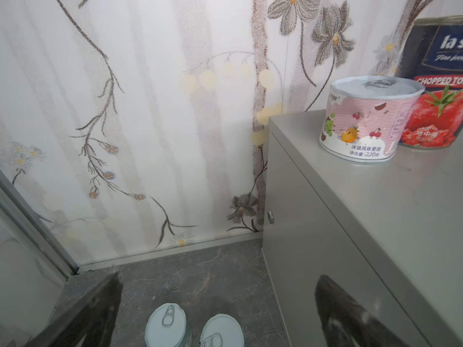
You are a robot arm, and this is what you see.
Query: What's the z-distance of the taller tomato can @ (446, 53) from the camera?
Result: Approx. 17.0 centimetres
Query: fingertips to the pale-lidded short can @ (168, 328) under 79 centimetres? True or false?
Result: True
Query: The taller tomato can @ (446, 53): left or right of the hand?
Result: Right
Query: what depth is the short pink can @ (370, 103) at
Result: Approx. 17.0 centimetres
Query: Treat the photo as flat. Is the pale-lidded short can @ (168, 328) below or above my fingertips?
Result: Below
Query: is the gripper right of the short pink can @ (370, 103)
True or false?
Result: False
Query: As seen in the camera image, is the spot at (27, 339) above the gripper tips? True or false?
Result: False
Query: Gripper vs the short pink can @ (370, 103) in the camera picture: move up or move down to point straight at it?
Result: Up
